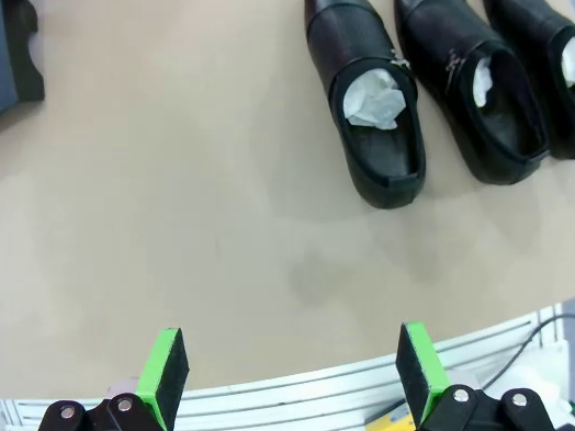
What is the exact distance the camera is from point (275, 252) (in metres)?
0.420

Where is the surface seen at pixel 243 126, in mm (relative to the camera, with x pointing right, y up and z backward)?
(-48, 96, -424)

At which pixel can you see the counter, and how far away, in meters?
(155,223), 0.433 meters

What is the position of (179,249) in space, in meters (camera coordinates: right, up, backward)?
(-0.120, -0.037, -0.430)

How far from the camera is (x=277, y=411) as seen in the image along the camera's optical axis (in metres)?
0.553

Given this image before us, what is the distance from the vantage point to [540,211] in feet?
1.282

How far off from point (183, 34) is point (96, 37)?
5.03 inches

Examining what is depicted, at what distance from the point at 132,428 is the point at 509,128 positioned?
15.56 inches

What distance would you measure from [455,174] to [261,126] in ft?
0.707

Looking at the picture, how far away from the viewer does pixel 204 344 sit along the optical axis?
0.428 meters

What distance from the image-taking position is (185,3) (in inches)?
17.03

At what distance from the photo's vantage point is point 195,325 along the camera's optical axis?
0.428 metres

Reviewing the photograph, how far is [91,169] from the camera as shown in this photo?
443 millimetres

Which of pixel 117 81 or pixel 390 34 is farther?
pixel 117 81

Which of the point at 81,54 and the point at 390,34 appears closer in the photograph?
the point at 390,34

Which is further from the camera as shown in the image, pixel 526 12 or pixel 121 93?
pixel 121 93

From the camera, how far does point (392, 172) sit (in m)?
0.362

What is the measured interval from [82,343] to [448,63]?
0.523 m
